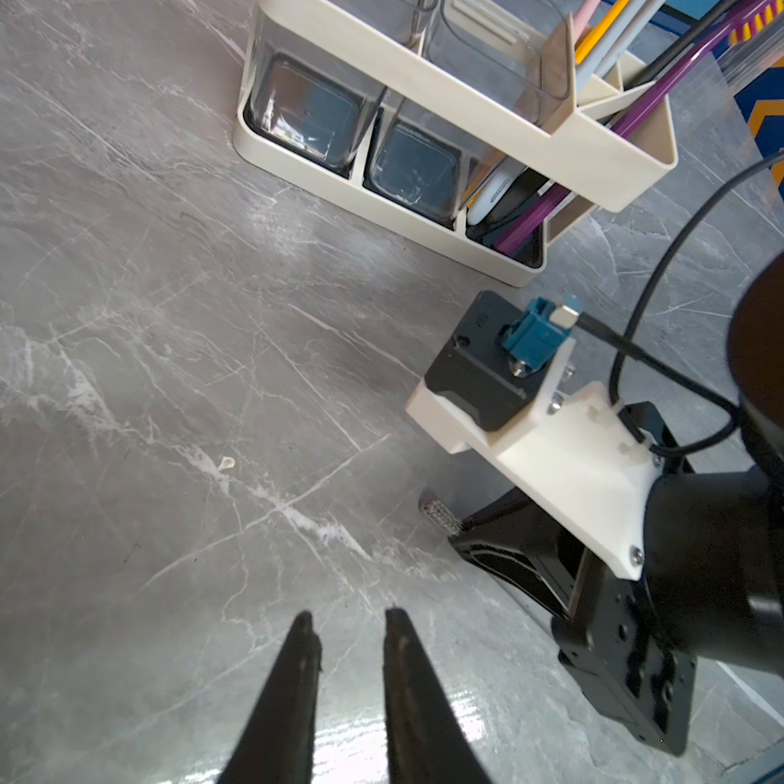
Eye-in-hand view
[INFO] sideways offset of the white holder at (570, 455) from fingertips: right by 3in
